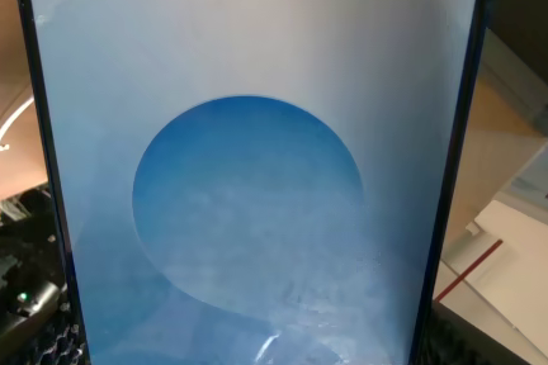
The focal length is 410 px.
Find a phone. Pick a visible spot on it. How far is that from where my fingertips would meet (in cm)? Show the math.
Where the fingertips would meet: at (246, 322), depth ≈ 9.5 cm
Phone: at (254, 74), depth ≈ 7.3 cm
Forward = object depth − fingertip depth = 7.3 − 9.5 = -2.2 cm
Right of the fingertips ≈ 0.2 cm
Down from the fingertips ≈ -5.2 cm
Total distance = √(forward² + right² + down²) = √((-2.2)² + 0.2² + (-5.2)²) = 5.6 cm
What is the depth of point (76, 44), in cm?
7.1
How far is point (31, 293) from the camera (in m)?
0.437
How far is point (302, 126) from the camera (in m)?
0.076
